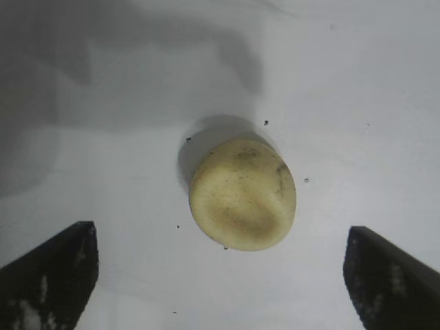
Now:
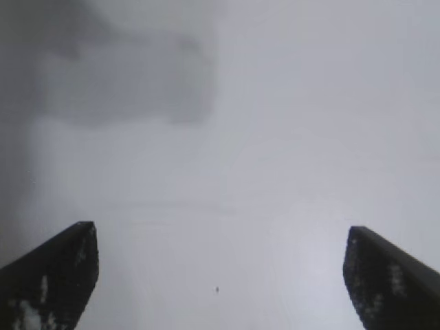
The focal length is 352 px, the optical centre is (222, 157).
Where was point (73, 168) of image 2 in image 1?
out of view
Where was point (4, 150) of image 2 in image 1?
out of view
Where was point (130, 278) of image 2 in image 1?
[157, 74]
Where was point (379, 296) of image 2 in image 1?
on the gripper
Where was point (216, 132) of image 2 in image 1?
out of view
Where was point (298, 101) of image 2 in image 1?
out of view
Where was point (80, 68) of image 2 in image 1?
out of view
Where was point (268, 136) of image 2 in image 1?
out of view
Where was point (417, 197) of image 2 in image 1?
out of view
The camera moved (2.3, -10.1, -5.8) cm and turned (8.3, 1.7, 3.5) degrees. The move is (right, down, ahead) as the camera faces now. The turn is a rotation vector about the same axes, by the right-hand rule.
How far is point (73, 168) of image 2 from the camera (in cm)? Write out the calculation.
In image 1: out of view, so can't triangulate
Depth ~ 25.1 cm
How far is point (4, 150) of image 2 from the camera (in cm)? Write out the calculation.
In image 1: out of view, so can't triangulate
Depth ~ 24.9 cm
